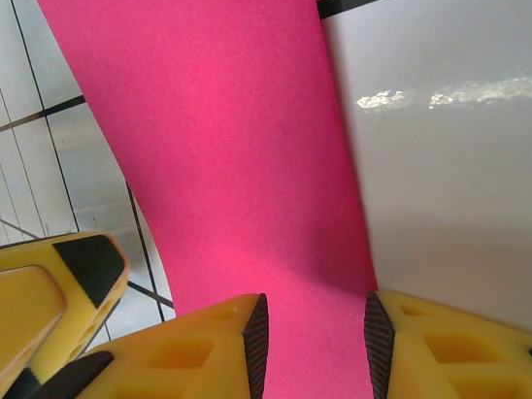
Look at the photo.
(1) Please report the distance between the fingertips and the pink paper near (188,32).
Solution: 7.9 cm
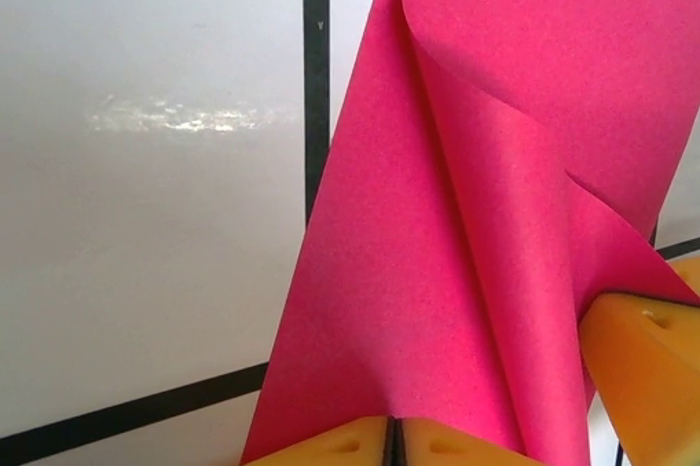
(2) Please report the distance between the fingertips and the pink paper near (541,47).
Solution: 7.5 cm
